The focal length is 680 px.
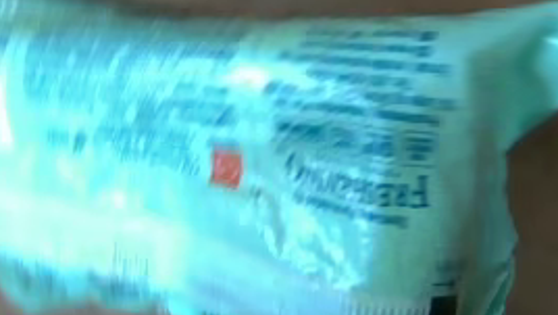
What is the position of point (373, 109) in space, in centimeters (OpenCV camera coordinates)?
(1.2, -0.6, 8.5)

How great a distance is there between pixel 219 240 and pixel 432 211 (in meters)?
0.031

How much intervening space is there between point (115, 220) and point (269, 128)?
3.3 centimetres

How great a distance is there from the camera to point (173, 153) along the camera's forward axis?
0.100 meters

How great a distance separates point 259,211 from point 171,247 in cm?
1.8

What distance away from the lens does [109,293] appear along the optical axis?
0.113 meters

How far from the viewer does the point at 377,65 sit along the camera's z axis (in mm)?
84

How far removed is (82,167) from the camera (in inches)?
4.26

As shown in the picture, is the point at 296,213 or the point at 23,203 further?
the point at 23,203

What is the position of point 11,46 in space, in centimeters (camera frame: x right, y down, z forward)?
(-4.5, -1.8, 10.9)

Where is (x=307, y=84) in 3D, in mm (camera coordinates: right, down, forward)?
(3, -9, 88)

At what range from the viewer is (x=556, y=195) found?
111 millimetres

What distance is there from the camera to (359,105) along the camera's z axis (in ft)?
0.280

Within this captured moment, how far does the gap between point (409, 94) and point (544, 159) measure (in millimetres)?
38

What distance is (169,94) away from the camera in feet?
0.319

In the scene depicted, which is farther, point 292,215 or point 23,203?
point 23,203

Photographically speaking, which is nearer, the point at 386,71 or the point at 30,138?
the point at 386,71

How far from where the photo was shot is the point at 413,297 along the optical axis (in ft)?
0.297

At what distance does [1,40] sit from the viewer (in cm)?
11.1

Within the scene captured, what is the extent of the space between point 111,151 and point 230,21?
0.105 feet
